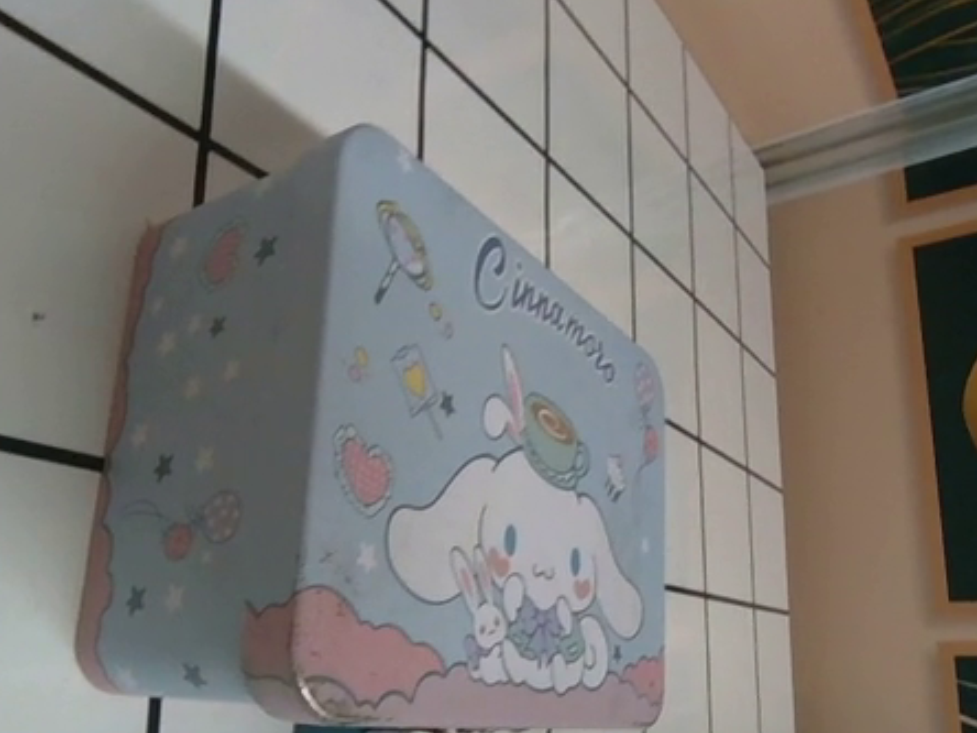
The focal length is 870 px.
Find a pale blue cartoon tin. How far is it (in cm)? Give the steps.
Location: (383, 494)
Endpoints: (368, 726), (394, 141)
Size in pixels = √((394 - 368)² + (726 - 141)²) = 586 px
Actual size ≈ 12.7 cm
Depth = focal length · actual size / size in pixels = 870 · 12.7 / 586 = 18.9 cm
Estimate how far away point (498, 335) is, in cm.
22.4
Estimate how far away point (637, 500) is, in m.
0.287
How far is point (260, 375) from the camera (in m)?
0.182
